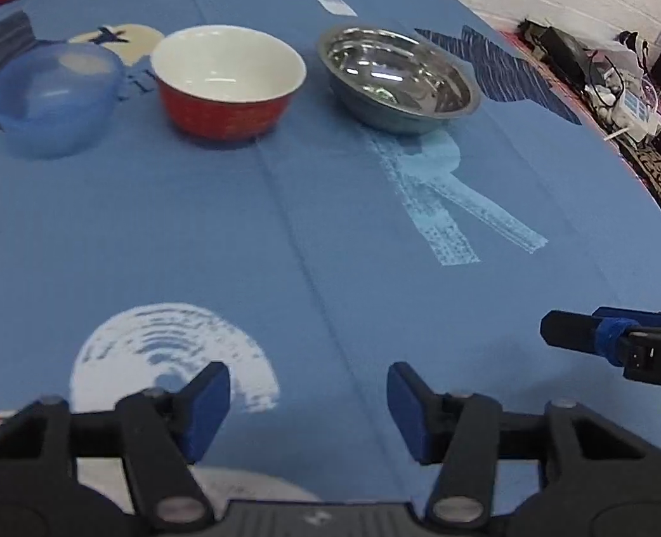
- the depth at point column 432, row 297 (inches)? A rough figure will do. Write numbers in words.
- Twelve inches.
- Give me the range from the camera to point column 385, row 311. (in inches) A rough figure will do. Write numbers in words.
- Eleven inches.
- Order point column 54, row 131 and point column 330, row 465 by distance to the camera: which is closest?
- Point column 330, row 465.
